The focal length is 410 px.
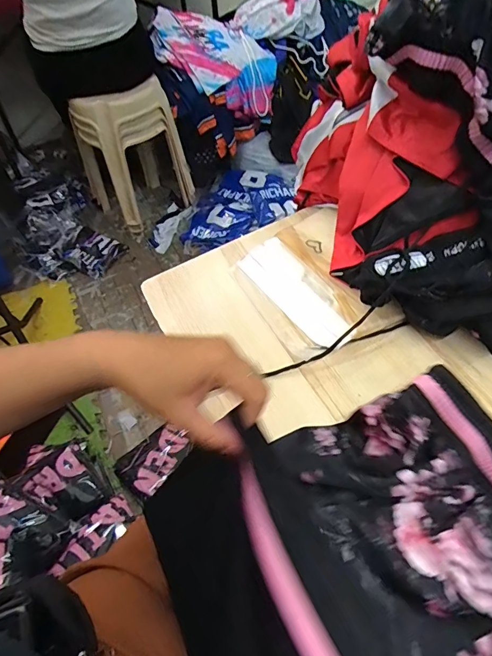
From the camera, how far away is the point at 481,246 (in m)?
0.46

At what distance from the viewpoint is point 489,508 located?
1.170 ft

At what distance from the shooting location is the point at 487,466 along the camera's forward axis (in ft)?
1.20

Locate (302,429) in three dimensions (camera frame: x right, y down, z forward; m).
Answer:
(0.060, 0.110, 0.437)

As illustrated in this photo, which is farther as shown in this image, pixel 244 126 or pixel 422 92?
pixel 244 126

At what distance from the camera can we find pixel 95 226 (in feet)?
5.79

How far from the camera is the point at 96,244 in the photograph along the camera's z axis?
170.5 cm

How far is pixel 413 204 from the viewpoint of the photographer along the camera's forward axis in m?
0.52

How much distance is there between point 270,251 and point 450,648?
0.47m

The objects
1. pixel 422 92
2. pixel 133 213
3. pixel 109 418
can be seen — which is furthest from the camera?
pixel 133 213

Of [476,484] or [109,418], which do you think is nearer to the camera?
[476,484]

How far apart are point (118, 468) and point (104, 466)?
0.162 ft

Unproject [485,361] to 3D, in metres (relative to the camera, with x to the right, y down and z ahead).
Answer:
(0.274, 0.039, 0.468)

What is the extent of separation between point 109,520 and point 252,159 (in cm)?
143.6

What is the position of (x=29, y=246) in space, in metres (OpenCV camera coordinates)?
(-0.887, -0.330, 1.667)

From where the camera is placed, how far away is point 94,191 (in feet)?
5.80

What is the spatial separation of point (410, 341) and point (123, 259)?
1.38 m

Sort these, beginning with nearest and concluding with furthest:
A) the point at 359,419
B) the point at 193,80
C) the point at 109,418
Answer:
the point at 359,419 → the point at 109,418 → the point at 193,80

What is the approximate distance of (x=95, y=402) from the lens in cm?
123.1

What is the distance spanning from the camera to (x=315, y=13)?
5.145 feet

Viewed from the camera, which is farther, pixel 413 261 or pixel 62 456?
pixel 62 456

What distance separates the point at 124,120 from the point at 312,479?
1402 mm

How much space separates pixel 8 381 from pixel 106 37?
138.3cm
